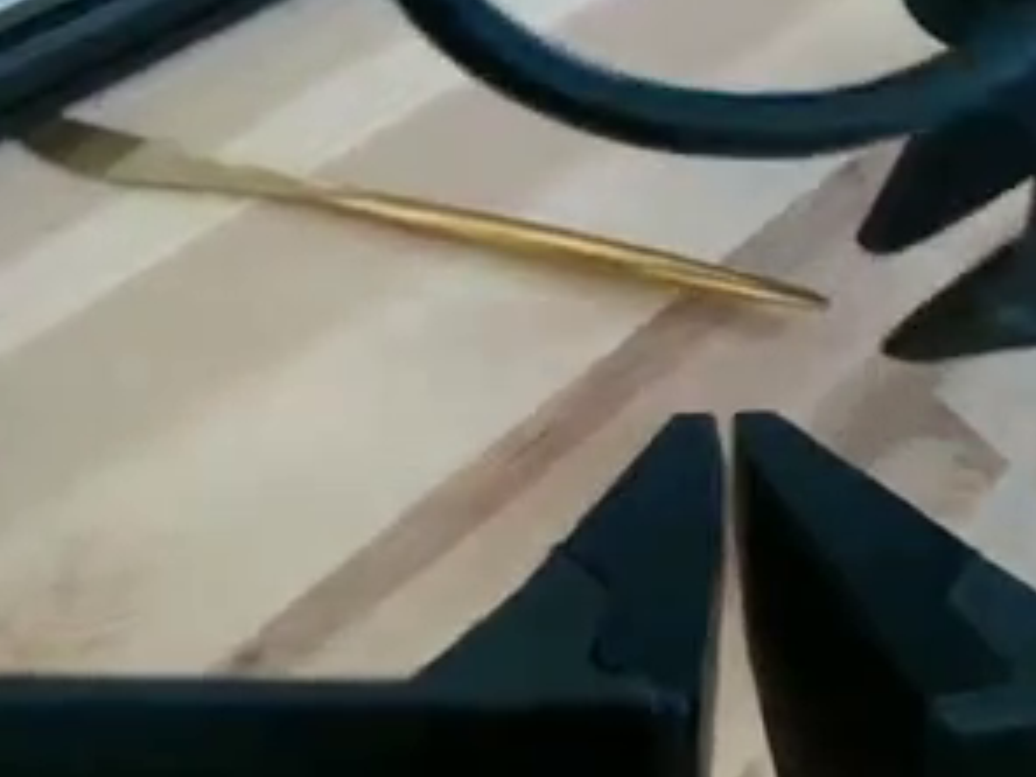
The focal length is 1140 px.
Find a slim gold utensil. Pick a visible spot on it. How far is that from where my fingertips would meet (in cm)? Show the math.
Where the fingertips would meet: at (710, 467), depth ≈ 11.0 cm
Slim gold utensil: at (421, 215), depth ≈ 28.7 cm
Forward = object depth - fingertip depth = 28.7 - 11.0 = 17.7 cm
Right of the fingertips ≈ -5.7 cm
Down from the fingertips ≈ -3.3 cm
Straight-line distance = √(forward² + right² + down²) = √(17.7² + (-5.7)² + (-3.3)²) = 18.9 cm
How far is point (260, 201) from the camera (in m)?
0.28
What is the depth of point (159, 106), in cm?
29.2
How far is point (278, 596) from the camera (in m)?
0.23
